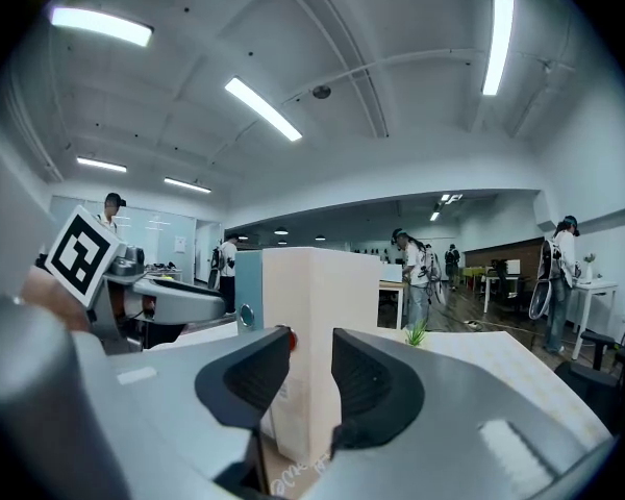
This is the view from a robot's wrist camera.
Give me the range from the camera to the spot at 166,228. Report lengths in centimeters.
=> 352.2 cm
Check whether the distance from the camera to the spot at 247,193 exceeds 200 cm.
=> yes
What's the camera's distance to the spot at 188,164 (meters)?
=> 3.160 m
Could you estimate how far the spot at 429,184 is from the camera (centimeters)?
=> 203.0 cm
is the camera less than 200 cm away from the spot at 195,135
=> no
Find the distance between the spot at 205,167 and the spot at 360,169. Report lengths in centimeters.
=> 399.1 cm
